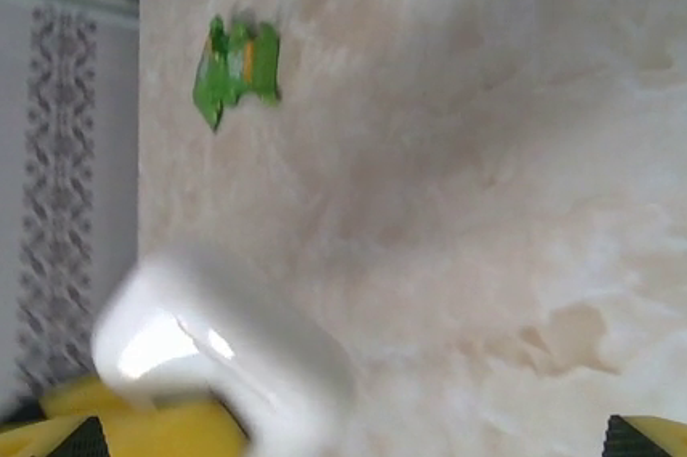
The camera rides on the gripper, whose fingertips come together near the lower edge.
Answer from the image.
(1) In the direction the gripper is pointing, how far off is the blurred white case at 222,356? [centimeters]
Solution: Approximately 3.8cm.
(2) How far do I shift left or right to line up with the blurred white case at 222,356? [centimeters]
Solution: Left: 2.8cm.
